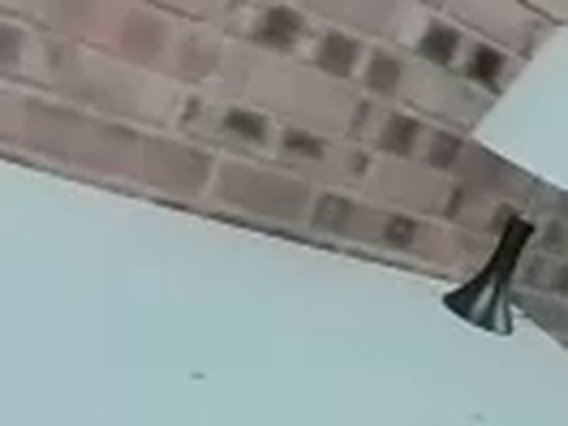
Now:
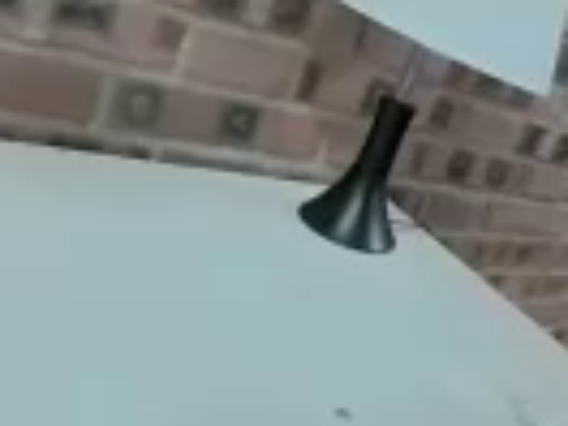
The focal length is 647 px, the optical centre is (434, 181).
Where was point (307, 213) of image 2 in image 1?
[449, 300]
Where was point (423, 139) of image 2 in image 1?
[539, 254]
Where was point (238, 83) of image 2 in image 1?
[403, 202]
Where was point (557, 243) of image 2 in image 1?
out of view
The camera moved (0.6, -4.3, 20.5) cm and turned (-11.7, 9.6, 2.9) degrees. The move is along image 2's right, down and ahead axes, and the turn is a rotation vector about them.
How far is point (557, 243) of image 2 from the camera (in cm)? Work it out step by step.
In image 1: out of view, so can't triangulate
Depth ≈ 109.4 cm
